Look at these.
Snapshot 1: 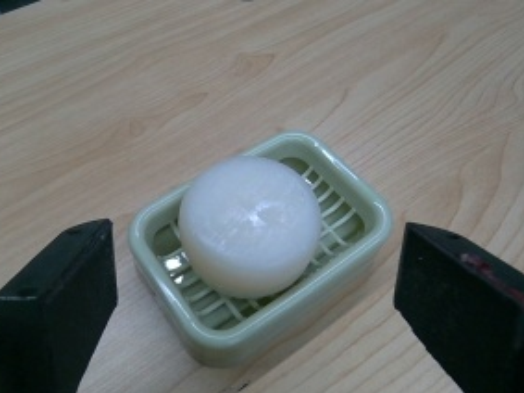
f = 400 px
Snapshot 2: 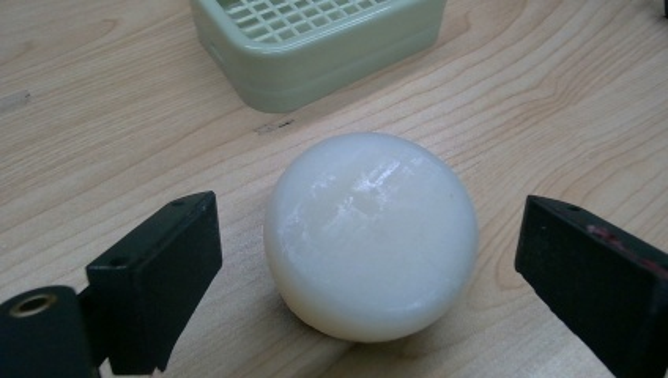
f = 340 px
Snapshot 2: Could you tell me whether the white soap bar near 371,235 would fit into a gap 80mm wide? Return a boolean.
True
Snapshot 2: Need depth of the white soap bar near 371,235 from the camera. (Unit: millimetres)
96
